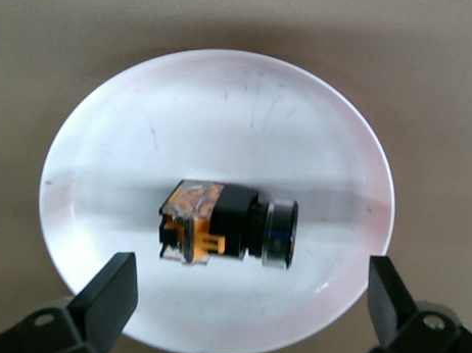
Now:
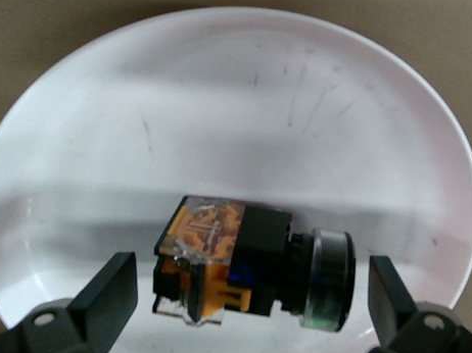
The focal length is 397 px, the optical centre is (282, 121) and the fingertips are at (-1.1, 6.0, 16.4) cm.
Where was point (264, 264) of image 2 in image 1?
[233, 220]
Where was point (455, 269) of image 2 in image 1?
[384, 230]
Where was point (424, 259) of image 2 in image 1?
[364, 224]
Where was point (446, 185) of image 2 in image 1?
[369, 167]
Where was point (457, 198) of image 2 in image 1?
[377, 176]
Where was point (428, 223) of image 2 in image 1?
[362, 196]
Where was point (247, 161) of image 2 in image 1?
[224, 153]
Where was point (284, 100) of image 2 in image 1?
[247, 108]
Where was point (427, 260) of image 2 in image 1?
[366, 225]
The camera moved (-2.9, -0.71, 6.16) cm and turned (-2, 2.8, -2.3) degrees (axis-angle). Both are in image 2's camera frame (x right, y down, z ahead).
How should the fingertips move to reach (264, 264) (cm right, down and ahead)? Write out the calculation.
In image 1: (233, 220)
Lens distortion: small
Without the rotation = (233, 220) rotated by (2, -2.8, 2.3) degrees = (210, 204)
Shift in y = 204 - 264 = -60 px
Pixels from centre = 204 - 121 = 83 px
Depth = (focal length * move down - pixels from centre * move ahead) / shift = (397 * (-0.71) - 83 * 6.16) / (-60) = (-281.87 - 511.28) / (-60) = -793.15 / (-60) = 13.2 cm
Right of the camera = (x - centre x) * depth / focal length = (264 - 282) * 13.2 / 397 = -0.6 cm
Down from the camera = (y - centre y) * depth / focal length = (264 - 121) * 13.2 / 397 = 4.8 cm
From the fingertips = (right, down, depth) - fingertips = (-0.6, 4.8, 13.2) - (-1.1, 6.0, 16.4) = (0.5, -1.2, -3.2) cm
Would the fingertips close on that exact spot? maybe
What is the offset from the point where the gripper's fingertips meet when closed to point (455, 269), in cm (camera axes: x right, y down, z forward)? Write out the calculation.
In image 1: (384, 230)
Lens distortion: small
Without the rotation = (384, 230) rotated by (2, -2.8, 2.3) degrees = (359, 218)
Shift in x = 359 - 455 = -96 px
Pixels from centre = 359 - 282 = 77 px
Depth = (focal length * move right - pixels from centre * move ahead) / shift = (397 * (-2.9) - 77 * 6.16) / (-96) = (-1151.3 - 474.32) / (-96) = -1625.62 / (-96) = 16.9 cm
Right of the camera = (x - centre x) * depth / focal length = (455 - 282) * 16.9 / 397 = 7.4 cm
Down from the camera = (y - centre y) * depth / focal length = (269 - 121) * 16.9 / 397 = 6.3 cm
From the fingertips = (right, down, depth) - fingertips = (7.4, 6.3, 16.9) - (-1.1, 6.0, 16.4) = (8.5, 0.3, 0.5) cm
Would the fingertips close on that exact spot? no
